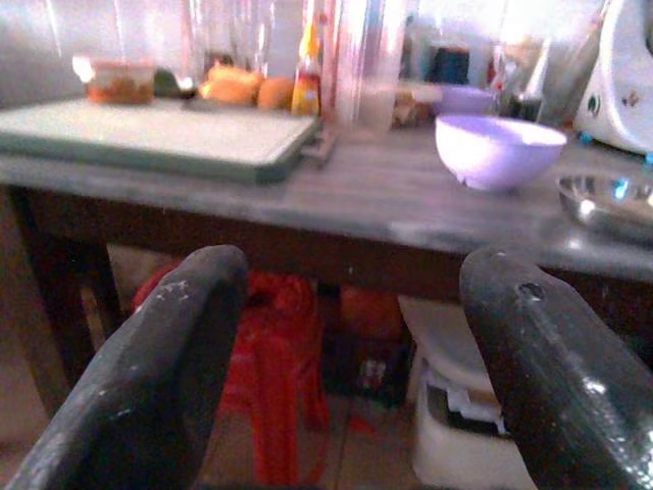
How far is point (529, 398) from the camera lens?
0.221ft

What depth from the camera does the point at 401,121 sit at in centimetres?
68.5

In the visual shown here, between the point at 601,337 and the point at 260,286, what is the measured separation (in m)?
0.594

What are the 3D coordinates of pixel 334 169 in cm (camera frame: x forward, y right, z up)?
(43.4, 1.0, 8.0)

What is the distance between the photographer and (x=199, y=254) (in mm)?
88

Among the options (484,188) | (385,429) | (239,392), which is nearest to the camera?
(484,188)

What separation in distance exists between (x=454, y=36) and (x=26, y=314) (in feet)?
2.908

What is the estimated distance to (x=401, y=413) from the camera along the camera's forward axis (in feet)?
3.187

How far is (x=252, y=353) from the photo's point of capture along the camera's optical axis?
22.51 inches

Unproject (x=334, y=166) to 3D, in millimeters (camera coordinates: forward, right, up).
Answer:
(445, 10, 85)

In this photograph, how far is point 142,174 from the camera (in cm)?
39.0

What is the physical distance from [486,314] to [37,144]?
1.543ft

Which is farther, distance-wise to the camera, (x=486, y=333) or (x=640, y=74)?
(x=640, y=74)

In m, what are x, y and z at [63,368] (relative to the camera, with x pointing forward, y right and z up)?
(0.572, -0.359, -0.167)

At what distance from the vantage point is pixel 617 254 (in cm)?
31.9

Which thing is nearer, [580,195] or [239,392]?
[580,195]

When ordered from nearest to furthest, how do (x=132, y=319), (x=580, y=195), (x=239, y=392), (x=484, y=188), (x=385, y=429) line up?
(x=132, y=319), (x=580, y=195), (x=484, y=188), (x=239, y=392), (x=385, y=429)

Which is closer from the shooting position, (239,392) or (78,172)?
(78,172)

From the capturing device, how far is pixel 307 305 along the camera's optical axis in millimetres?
630

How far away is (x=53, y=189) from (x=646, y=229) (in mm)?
522

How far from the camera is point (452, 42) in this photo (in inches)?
33.43

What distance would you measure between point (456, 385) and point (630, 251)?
0.499 metres

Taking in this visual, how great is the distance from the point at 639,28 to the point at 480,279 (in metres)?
0.787
